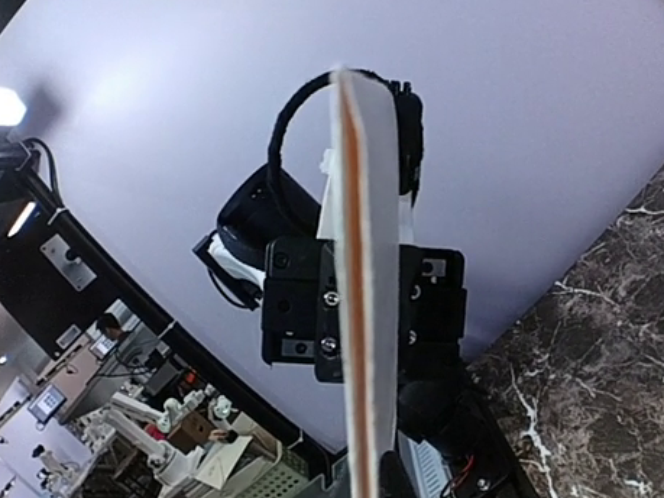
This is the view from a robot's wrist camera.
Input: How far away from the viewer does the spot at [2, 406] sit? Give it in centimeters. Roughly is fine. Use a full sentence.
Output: The photo places the spot at [2, 406] at a depth of 321 centimetres.
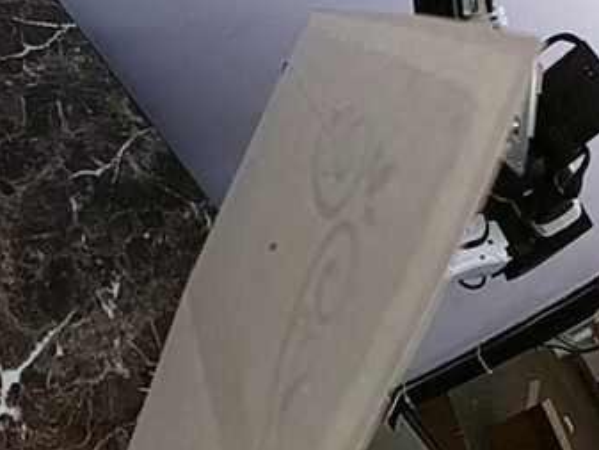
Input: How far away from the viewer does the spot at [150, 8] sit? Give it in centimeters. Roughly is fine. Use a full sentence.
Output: The photo places the spot at [150, 8] at a depth of 78 centimetres.
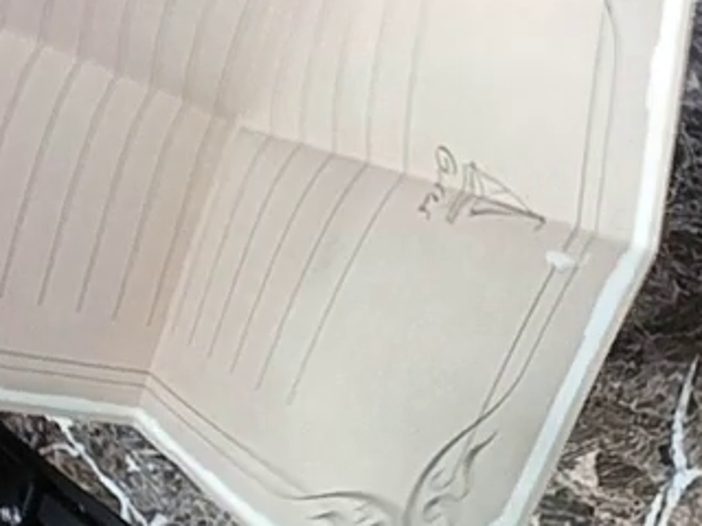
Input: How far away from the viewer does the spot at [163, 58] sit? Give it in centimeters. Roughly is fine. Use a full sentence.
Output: The photo places the spot at [163, 58] at a depth of 18 centimetres.
